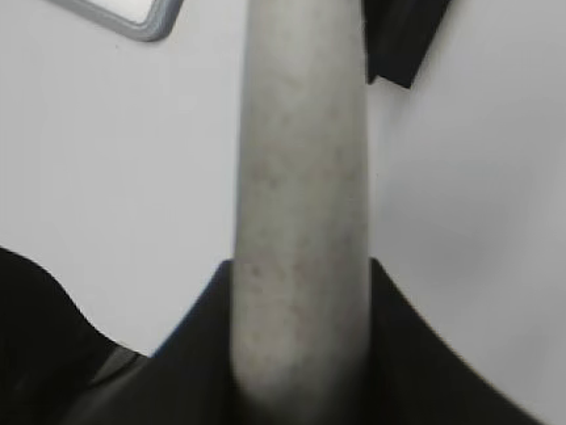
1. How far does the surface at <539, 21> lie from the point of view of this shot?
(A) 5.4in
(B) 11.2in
(B)
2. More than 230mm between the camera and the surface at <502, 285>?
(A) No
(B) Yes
(B)
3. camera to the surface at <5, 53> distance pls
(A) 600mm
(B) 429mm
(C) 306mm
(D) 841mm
(C)
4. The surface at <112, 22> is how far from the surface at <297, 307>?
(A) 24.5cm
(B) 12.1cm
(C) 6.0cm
(A)
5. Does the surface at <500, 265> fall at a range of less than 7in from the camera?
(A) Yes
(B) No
(B)
